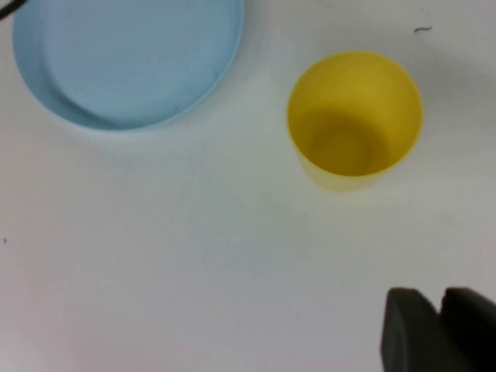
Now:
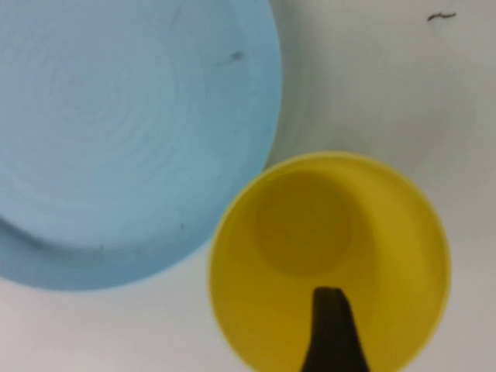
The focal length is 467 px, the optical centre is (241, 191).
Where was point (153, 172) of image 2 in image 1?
[240, 135]
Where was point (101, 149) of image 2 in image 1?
[208, 120]
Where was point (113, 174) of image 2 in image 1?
[214, 136]
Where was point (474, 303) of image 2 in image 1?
[473, 223]
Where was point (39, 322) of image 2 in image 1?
[156, 237]
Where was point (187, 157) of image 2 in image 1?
[263, 124]
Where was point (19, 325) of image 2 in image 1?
[142, 240]
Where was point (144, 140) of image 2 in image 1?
[235, 115]
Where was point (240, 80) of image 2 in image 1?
[299, 74]
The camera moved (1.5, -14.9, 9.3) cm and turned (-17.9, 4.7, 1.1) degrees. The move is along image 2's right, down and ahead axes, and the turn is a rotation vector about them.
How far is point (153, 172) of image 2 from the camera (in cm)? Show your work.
Same point in image 1: (240, 135)
Lens distortion: small
Without the rotation = (240, 135) rotated by (17.9, -4.7, -1.1) degrees = (197, -24)
Disparity in y = -24 - 172 = -196 px
Pixels from centre = -24 - 191 = -215 px
Depth = (focal length * move down - pixels from centre * move ahead) / disparity = (467 * (-14.9) - (-215) * 9.3) / (-196) = (-6958.3 - (-1999.5)) / (-196) = -4958.8 / (-196) = 25.3 cm
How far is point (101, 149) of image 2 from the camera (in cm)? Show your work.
Same point in image 1: (208, 120)
Lens distortion: small
Without the rotation = (208, 120) rotated by (17.9, -4.7, -1.1) degrees = (160, -43)
Disparity in y = -43 - 149 = -192 px
Pixels from centre = -43 - 191 = -234 px
Depth = (focal length * move down - pixels from centre * move ahead) / disparity = (467 * (-14.9) - (-234) * 9.3) / (-192) = (-6958.3 - (-2176.2)) / (-192) = -4782.1 / (-192) = 24.9 cm
